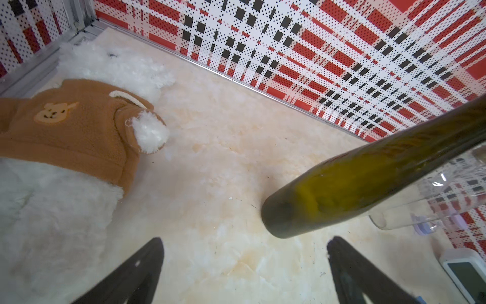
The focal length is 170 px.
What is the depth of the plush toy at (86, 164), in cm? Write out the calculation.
Real size: about 24.0 cm
Opposite edges: (86, 43), (86, 273)
Size in pixels = 273 - 43 = 230 px
Distance = focal length * real size / size in pixels = 170 * 24.0 / 230 = 17.7 cm
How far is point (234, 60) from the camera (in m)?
0.505
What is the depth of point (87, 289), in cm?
18.2
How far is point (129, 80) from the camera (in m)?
0.234
